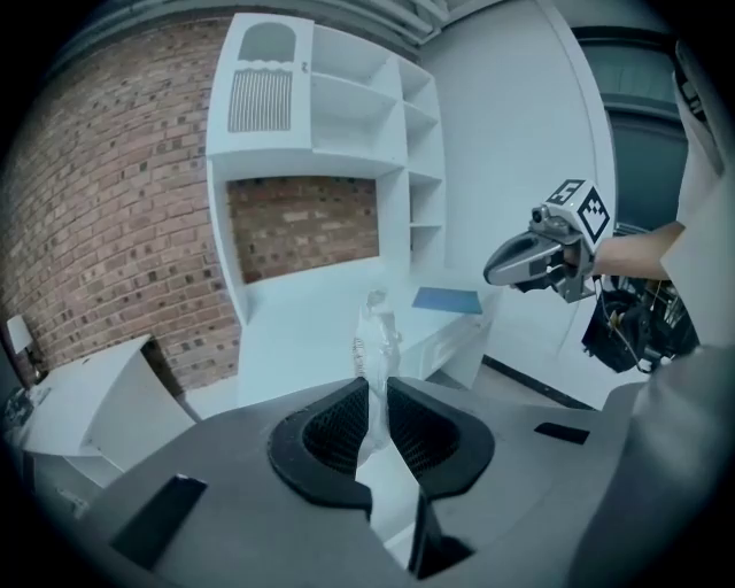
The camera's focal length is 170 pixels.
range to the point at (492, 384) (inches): 40.0
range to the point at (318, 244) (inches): 33.2
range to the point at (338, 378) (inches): 11.9
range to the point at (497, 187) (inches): 31.7
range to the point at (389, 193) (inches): 30.1
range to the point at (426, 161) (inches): 31.5
